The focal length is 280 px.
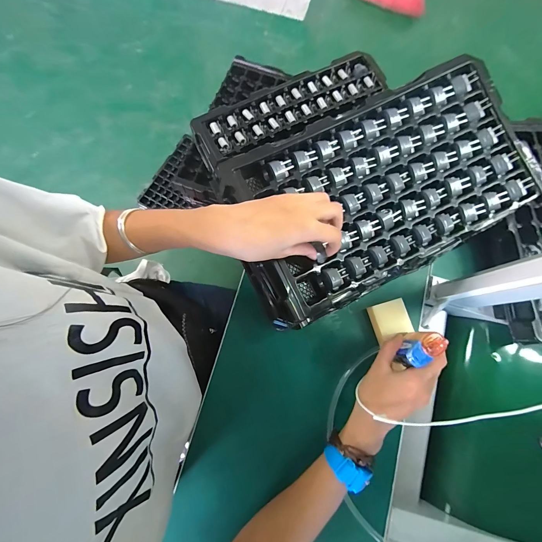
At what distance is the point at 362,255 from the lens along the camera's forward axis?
0.34m

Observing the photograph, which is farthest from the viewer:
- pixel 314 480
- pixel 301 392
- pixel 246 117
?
pixel 246 117

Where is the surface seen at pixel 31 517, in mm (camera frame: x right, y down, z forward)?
(-139, 143, 160)

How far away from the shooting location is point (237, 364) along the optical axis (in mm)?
440

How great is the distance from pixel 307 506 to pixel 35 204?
1.373ft

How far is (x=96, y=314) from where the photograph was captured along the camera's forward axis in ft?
0.81

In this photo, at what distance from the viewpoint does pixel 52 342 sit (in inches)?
7.85

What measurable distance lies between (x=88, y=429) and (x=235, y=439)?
234 mm

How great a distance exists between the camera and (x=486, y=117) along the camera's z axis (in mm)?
348

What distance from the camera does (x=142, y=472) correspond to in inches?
10.10

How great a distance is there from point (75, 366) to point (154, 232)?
141 millimetres

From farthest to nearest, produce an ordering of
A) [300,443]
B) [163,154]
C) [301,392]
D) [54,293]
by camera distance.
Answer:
[163,154]
[301,392]
[300,443]
[54,293]

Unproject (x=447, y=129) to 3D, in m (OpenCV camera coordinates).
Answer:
(0.226, -0.179, 0.354)

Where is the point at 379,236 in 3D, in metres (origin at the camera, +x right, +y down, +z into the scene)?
(0.134, -0.043, 0.341)

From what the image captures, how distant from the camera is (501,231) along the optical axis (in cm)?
42.7

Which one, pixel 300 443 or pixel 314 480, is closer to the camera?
pixel 314 480

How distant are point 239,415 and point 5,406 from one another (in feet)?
0.98

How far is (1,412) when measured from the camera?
0.529 ft

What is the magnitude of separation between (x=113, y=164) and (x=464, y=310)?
5.454 ft

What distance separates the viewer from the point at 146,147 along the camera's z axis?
56.29 inches

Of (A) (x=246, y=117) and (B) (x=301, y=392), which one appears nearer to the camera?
(B) (x=301, y=392)

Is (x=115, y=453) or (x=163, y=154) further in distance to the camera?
(x=163, y=154)

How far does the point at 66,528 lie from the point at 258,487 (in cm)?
23.6
